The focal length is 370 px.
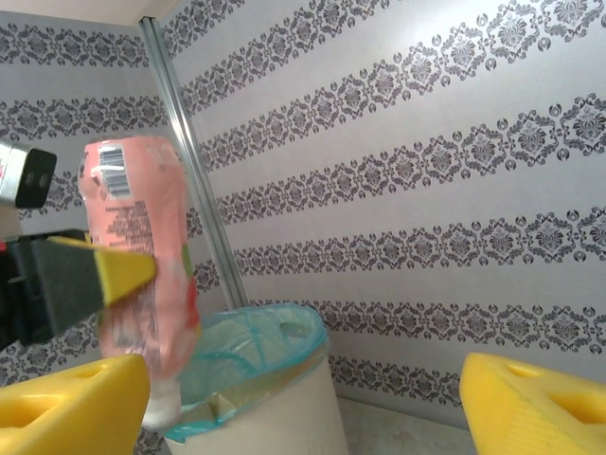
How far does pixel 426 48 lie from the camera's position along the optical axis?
52.4cm

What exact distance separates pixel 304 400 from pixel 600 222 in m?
0.43

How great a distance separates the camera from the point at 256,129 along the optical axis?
2.522ft

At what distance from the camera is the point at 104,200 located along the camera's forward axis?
0.24 meters

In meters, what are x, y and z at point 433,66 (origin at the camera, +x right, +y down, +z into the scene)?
(0.185, -0.234, 0.525)

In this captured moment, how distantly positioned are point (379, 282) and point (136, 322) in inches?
20.12

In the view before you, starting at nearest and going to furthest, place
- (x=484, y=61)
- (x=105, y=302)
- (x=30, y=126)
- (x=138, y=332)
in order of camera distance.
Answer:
1. (x=105, y=302)
2. (x=138, y=332)
3. (x=484, y=61)
4. (x=30, y=126)

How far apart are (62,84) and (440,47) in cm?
68.8

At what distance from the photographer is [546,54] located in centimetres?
44.2

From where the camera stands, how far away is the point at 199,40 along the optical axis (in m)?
0.79

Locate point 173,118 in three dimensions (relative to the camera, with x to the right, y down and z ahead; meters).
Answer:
(-0.305, -0.267, 0.873)

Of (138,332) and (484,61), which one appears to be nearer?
(138,332)

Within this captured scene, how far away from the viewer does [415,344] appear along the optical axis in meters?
0.68

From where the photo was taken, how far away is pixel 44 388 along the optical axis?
0.07 meters

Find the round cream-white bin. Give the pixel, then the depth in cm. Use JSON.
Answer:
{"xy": [284, 418], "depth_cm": 43.6}

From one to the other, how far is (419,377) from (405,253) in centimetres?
24.7

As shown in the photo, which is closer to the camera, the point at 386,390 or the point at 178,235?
the point at 178,235

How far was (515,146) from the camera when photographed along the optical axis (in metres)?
0.49
